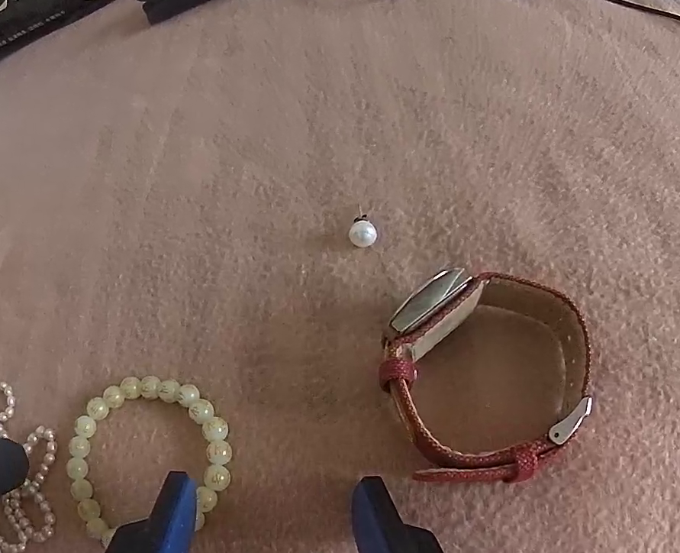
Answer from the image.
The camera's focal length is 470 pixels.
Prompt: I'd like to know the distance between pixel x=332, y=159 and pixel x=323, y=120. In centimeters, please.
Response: approximately 2.4 centimetres

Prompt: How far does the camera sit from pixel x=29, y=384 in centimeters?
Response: approximately 15.3 centimetres

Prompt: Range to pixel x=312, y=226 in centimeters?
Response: approximately 16.5 centimetres

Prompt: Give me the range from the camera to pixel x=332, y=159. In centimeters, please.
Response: approximately 18.0 centimetres

